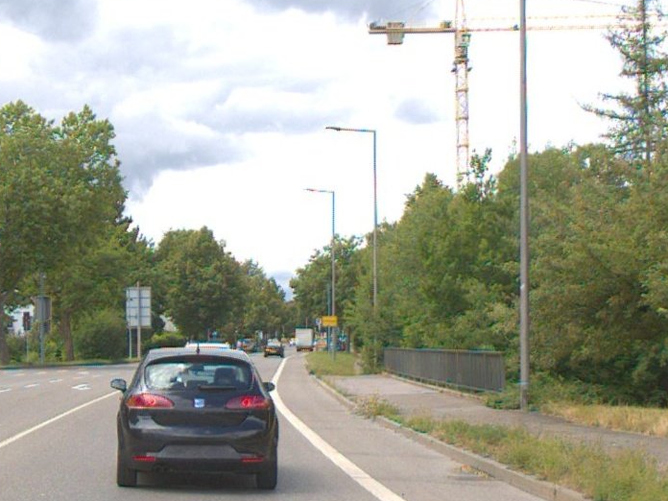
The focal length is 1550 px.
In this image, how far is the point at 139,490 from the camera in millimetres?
15351

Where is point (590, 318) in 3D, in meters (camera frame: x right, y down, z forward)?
(5.41, 1.40, 33.65)

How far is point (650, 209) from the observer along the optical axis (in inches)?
1218

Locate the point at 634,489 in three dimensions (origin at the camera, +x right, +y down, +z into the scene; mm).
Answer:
(2707, 2078, 14316)

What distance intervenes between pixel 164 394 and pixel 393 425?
12521 mm

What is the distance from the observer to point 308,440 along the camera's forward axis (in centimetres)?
2362

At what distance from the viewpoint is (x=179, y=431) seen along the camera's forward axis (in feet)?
50.8

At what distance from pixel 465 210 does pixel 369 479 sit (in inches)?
1792

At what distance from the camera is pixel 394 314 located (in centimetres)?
6505

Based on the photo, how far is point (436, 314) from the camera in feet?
202

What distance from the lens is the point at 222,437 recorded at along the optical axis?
1534 cm

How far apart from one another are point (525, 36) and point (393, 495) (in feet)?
58.7

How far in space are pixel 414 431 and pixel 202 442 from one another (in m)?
11.1

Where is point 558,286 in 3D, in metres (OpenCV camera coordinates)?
(4.73, 0.75, 33.63)

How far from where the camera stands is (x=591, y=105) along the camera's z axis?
208 feet

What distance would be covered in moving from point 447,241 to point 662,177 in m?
28.0

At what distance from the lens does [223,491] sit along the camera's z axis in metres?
15.4
